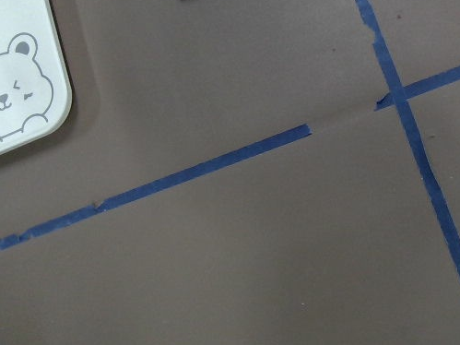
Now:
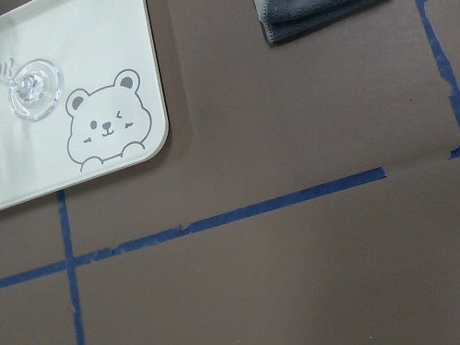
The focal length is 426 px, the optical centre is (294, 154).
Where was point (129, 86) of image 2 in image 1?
[25, 52]
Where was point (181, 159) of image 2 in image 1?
[89, 130]
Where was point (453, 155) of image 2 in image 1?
[378, 106]
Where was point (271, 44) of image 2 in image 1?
out of view
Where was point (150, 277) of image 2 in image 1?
[64, 261]
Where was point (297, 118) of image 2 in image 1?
[214, 77]
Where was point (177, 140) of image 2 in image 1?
[84, 109]
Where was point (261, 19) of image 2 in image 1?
out of view
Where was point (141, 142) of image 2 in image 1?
[43, 114]
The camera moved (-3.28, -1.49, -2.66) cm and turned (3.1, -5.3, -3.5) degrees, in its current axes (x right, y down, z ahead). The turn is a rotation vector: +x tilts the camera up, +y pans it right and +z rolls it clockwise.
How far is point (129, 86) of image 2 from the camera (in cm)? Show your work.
In image 1: (25, 52)
Lens distortion: small
With the camera's turn undone = (25, 52) rotated by (-3.1, 5.3, 3.5) degrees = (85, 67)
Disparity in x = 85 − 129 = -44 px
Pixels from centre = 85 − 294 = -209 px
Depth = (focal length × move right − pixels from centre × move ahead) ÷ disparity = (426 × (-3.28) − (-209) × (-2.66)) ÷ (-44) = (-1397.28 − 555.94) ÷ (-44) = -1953.22 ÷ (-44) = 44.4 cm
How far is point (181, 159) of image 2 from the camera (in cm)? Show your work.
In image 1: (89, 130)
Lens distortion: small
With the camera's turn undone = (89, 130) rotated by (-3.1, 5.3, 3.5) degrees = (137, 143)
Disparity in x = 137 − 181 = -44 px
Pixels from centre = 137 − 294 = -157 px
Depth = (focal length × move right − pixels from centre × move ahead) ÷ disparity = (426 × (-3.28) − (-157) × (-2.66)) ÷ (-44) = (-1397.28 − 417.62) ÷ (-44) = -1814.9 ÷ (-44) = 41.2 cm
